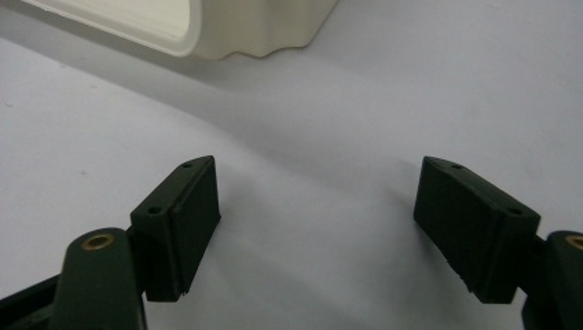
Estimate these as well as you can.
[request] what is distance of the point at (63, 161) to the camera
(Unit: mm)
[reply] 117 mm
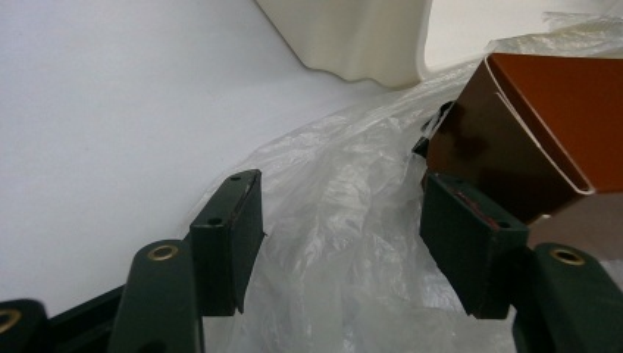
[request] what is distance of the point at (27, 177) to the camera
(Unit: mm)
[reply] 111 mm
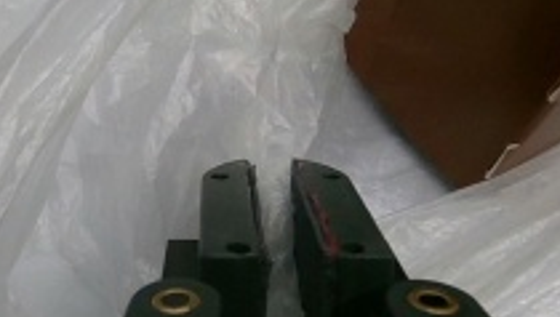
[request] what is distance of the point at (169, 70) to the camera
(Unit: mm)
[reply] 123 mm
